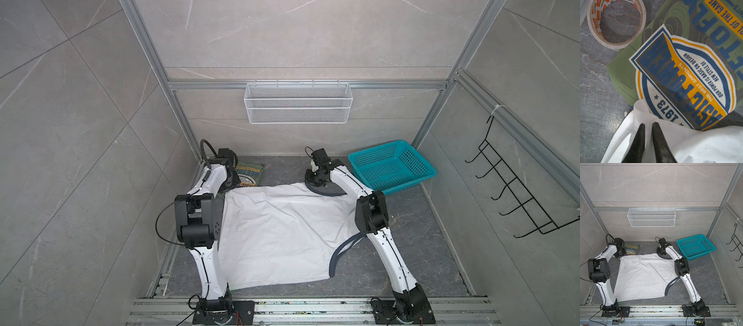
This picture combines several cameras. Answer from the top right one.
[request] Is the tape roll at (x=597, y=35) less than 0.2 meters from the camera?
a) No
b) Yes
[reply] b) Yes
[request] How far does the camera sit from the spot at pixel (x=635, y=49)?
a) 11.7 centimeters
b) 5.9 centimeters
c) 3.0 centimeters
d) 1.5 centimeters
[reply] a) 11.7 centimeters
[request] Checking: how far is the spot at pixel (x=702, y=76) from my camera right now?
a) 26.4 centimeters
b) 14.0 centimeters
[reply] b) 14.0 centimeters
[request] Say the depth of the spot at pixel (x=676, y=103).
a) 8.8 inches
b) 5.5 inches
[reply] b) 5.5 inches
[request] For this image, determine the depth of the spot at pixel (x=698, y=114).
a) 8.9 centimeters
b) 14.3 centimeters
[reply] b) 14.3 centimeters
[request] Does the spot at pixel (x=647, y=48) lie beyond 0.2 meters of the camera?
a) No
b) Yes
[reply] a) No
